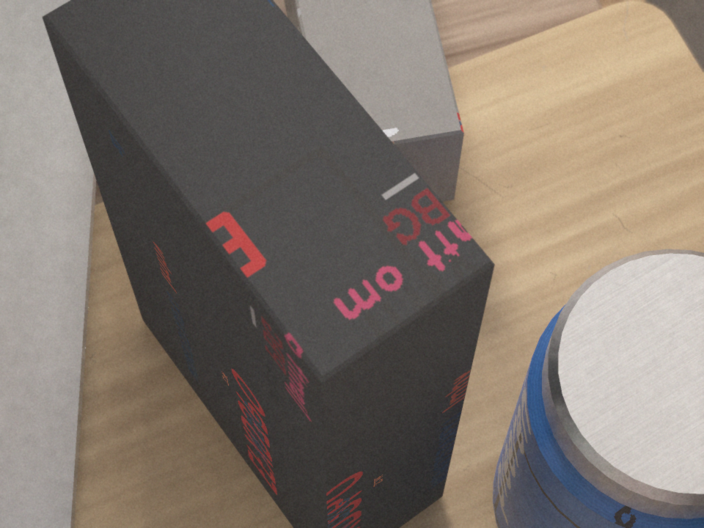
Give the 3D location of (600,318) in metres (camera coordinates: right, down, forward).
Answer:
(0.055, 0.012, 0.331)

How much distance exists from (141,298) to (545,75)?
154 millimetres

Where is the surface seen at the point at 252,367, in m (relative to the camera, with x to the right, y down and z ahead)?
(-0.021, 0.022, 0.326)

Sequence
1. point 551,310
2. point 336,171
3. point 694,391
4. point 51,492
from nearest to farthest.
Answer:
point 336,171 < point 694,391 < point 51,492 < point 551,310

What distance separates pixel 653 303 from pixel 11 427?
0.643 feet

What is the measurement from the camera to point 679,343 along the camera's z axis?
0.329 metres

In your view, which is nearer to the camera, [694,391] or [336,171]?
[336,171]

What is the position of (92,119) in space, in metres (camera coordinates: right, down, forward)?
(-0.055, -0.031, 0.321)

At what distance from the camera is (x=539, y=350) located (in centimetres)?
34.8

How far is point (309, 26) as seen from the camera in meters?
0.442

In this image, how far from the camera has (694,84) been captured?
19.12 inches

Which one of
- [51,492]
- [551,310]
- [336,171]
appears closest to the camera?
[336,171]

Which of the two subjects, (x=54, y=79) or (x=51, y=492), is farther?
(x=54, y=79)

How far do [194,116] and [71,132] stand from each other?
0.190 m

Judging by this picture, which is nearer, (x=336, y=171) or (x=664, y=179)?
(x=336, y=171)

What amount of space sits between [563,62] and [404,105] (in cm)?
8.1

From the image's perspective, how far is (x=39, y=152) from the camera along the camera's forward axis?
1.537 ft

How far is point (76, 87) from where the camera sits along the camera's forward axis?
314 millimetres

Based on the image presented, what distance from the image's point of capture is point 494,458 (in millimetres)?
435

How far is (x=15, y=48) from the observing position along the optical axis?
0.484 m

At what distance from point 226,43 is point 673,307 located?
0.115 metres

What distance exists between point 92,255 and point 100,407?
0.049 meters

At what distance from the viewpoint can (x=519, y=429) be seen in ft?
1.179
